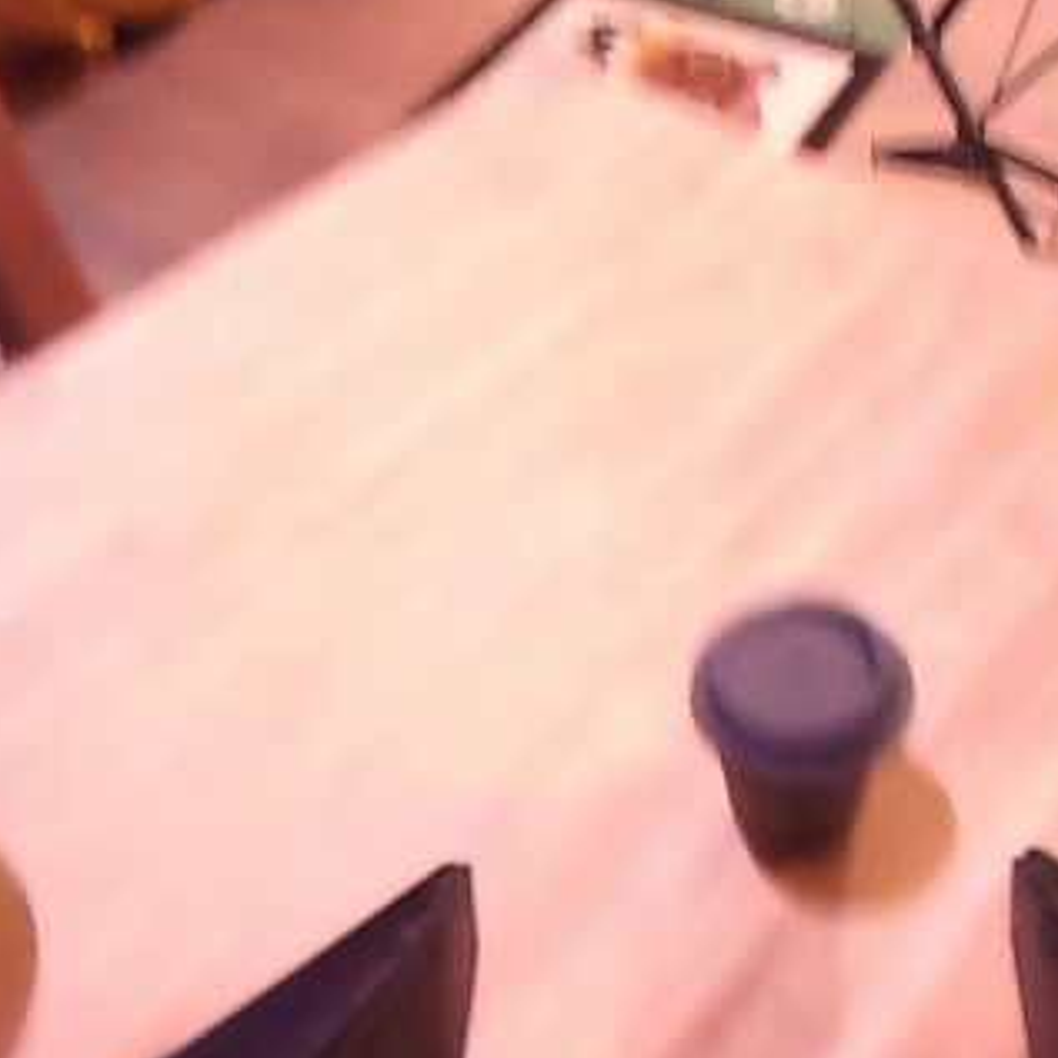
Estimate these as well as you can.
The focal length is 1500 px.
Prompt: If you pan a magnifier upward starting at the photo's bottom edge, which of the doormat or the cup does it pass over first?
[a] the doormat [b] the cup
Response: [b] the cup

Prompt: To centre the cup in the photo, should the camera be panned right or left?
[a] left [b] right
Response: [b] right

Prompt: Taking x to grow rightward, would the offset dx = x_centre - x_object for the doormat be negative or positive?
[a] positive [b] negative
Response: [b] negative

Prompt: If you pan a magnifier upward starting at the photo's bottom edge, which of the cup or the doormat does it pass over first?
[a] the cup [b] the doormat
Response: [a] the cup

